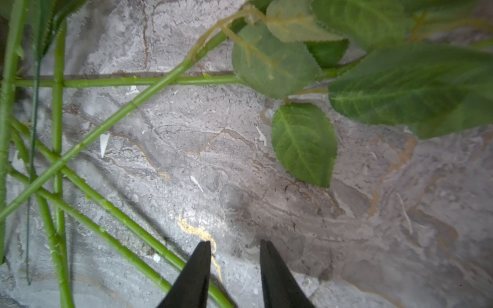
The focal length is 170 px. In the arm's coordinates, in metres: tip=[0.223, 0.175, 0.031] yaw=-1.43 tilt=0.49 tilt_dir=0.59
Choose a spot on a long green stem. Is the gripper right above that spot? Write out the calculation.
Long green stem: at (110, 208)
Where the gripper would land: (245, 229)
Error right in the picture ≈ -0.100 m
Error up in the picture ≈ 0.010 m
Picture right, in the arm's axes = (cos(yaw), sin(yaw)) = (cos(-1.43), sin(-1.43)) = (0.140, -0.990)
Picture up, in the arm's axes = (-sin(yaw), cos(yaw)) = (0.990, 0.140)
Move = error right * picture right + error up * picture up = -0.100 * (0.140, -0.990) + 0.010 * (0.990, 0.140) = (-0.004, 0.100) m
Target = tip + move = (0.223, 0.175) + (-0.004, 0.100) = (0.219, 0.275) m
Distance to move = sqrt((-0.004)^2 + 0.100^2) = 0.100 m
Lined up (within 0.02 m)? 0.100 >= 0.02, so no
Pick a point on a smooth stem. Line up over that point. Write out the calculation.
Smooth stem: at (54, 239)
Where the gripper would land: (245, 229)
Error right in the picture ≈ -0.154 m
Error up in the picture ≈ -0.017 m
Picture right, in the arm's axes = (cos(yaw), sin(yaw)) = (cos(-1.43), sin(-1.43)) = (0.140, -0.990)
Picture up, in the arm's axes = (-sin(yaw), cos(yaw)) = (0.990, 0.140)
Move = error right * picture right + error up * picture up = -0.154 * (0.140, -0.990) + (-0.017) * (0.990, 0.140) = (-0.038, 0.150) m
Target = tip + move = (0.223, 0.175) + (-0.038, 0.150) = (0.185, 0.325) m
Distance to move = sqrt((-0.038)^2 + 0.150^2) = 0.155 m
Already lined up (within 0.02 m)? 0.155 >= 0.02, so no
